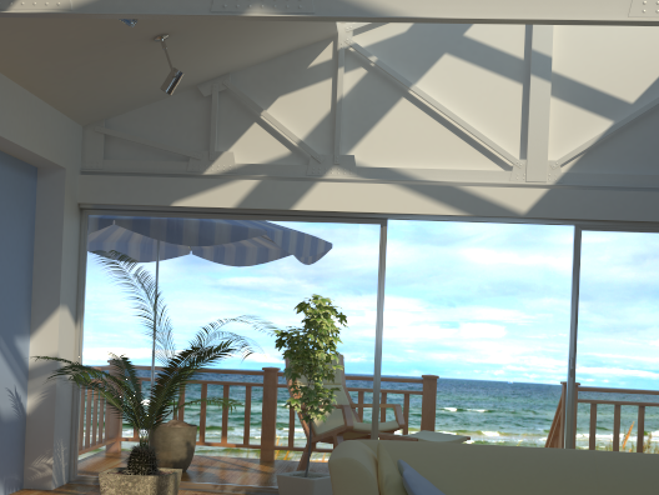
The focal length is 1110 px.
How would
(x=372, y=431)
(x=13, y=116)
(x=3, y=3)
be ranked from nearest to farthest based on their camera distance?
(x=3, y=3), (x=13, y=116), (x=372, y=431)

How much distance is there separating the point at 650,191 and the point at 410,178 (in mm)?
1612

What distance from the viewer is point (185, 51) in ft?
23.3

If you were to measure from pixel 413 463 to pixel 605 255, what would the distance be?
301cm

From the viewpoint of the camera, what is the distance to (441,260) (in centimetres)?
1430

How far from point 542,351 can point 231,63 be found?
769 cm

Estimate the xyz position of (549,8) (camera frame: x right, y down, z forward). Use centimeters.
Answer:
(73, -79, 379)

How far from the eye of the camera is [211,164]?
784 cm

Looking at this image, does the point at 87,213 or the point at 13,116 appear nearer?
the point at 13,116

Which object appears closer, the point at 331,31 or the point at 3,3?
the point at 3,3

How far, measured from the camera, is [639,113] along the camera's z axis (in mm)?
7677

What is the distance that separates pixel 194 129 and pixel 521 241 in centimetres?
721

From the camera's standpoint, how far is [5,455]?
705 cm

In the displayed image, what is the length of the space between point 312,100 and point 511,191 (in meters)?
1.52

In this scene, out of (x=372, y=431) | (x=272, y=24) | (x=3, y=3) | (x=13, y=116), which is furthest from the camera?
(x=372, y=431)

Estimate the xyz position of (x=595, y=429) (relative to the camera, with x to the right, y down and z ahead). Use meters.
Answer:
(1.81, 1.24, 7.56)

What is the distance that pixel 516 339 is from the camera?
1415 cm

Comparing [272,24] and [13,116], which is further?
[272,24]

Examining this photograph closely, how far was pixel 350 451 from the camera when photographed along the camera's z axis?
4762 mm

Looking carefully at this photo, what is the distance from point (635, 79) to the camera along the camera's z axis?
7.76 metres

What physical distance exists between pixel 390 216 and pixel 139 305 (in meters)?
1.89

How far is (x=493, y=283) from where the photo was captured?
561 inches

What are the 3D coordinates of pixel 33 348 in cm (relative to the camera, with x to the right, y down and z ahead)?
(-203, 69, 747)
